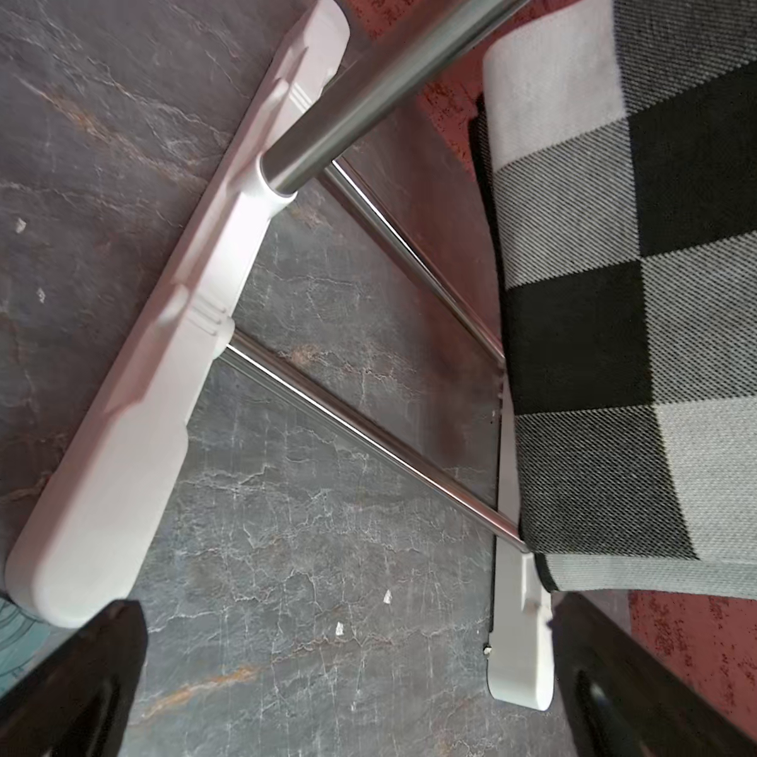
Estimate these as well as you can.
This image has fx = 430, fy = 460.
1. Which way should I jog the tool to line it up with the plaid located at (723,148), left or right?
Right
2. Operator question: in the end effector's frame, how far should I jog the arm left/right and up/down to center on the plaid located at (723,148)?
Right by 18.8cm and up by 8.7cm
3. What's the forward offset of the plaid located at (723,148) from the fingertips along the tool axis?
17.4cm
